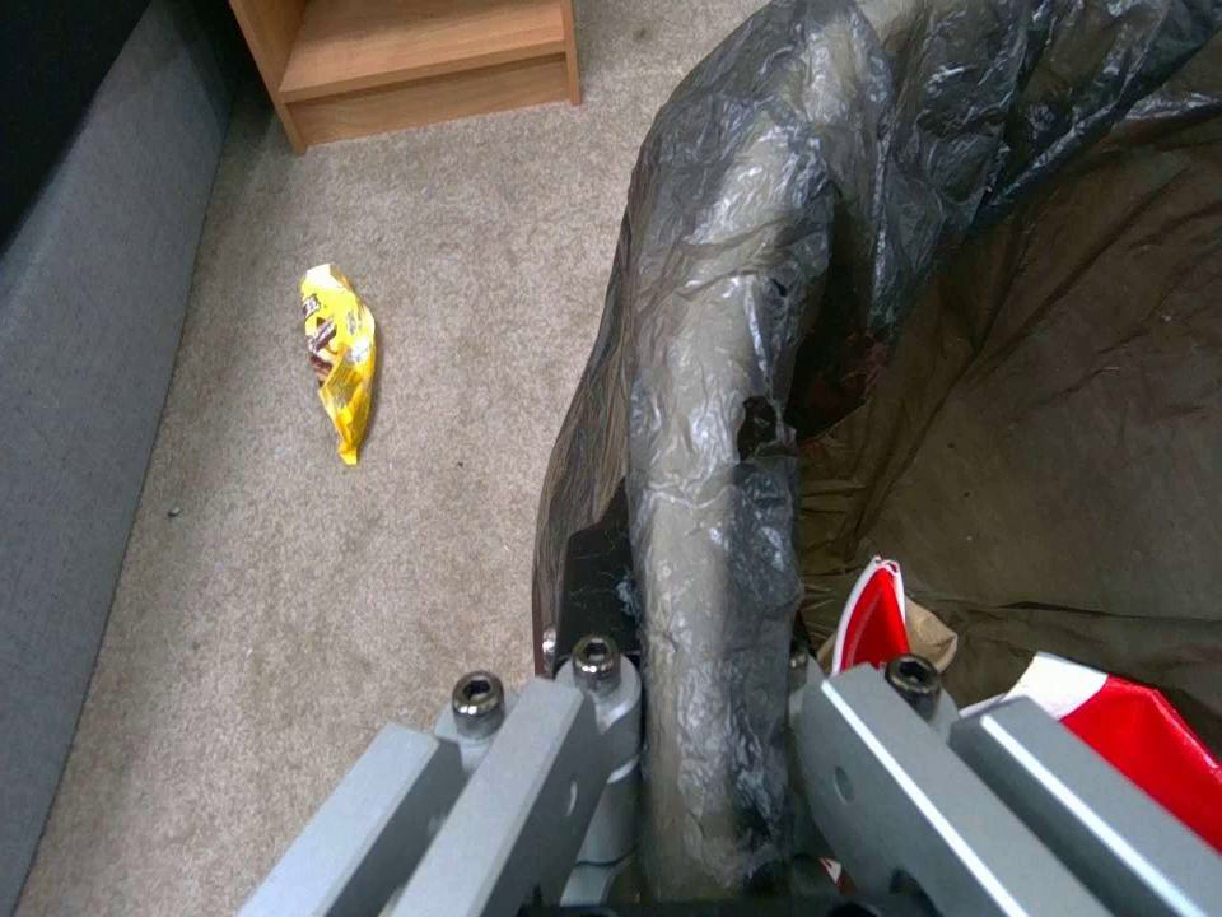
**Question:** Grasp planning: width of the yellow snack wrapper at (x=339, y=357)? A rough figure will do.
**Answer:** 3 in

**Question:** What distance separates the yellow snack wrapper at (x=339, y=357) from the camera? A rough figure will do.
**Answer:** 25 in

